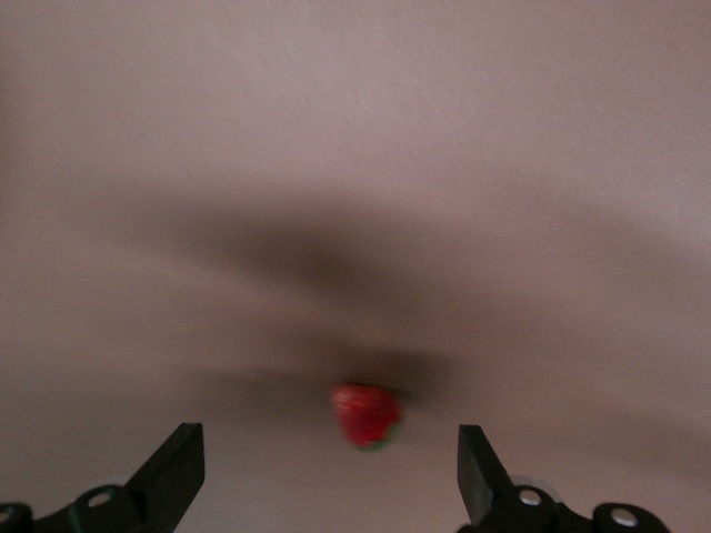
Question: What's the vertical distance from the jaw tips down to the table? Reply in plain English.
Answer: The tips are 5.9 centimeters up.

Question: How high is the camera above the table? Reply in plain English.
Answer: It's 20.1 centimeters up.

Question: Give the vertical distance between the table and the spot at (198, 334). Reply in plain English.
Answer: It's 0.0 centimeters up.

